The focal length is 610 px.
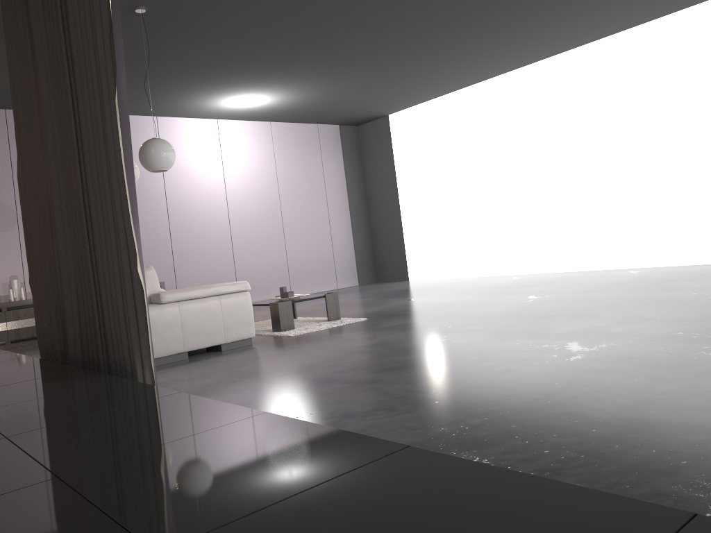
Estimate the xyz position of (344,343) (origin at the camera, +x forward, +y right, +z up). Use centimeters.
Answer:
(456, -8, -79)

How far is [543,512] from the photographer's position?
2.74 ft

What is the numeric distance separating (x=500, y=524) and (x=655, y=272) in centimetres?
699

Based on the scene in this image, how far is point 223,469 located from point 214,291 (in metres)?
3.81

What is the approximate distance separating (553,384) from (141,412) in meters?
1.73

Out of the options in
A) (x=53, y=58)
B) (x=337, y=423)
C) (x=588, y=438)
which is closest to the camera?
(x=588, y=438)

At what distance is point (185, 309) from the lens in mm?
4712

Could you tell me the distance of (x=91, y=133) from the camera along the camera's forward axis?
285 cm

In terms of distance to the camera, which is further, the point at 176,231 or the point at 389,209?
the point at 389,209

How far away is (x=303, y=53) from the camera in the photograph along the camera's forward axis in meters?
7.10

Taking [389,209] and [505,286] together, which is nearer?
[505,286]

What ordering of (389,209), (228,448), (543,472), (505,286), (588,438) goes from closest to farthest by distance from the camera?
1. (228,448)
2. (543,472)
3. (588,438)
4. (505,286)
5. (389,209)

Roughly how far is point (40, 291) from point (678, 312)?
4.13 metres

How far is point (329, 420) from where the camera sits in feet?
8.29

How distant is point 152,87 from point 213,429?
23.0ft

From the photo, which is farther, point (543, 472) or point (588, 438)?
point (588, 438)

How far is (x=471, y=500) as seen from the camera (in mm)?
903

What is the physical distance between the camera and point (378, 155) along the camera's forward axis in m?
11.4

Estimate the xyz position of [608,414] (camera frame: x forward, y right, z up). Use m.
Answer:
(2.16, 0.89, -0.63)

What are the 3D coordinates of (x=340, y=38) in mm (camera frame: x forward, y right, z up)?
(6762, -164, 2174)

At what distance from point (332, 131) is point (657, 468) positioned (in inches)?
396

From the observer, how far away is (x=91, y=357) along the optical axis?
3.18 m

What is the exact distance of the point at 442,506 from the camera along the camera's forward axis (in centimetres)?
89
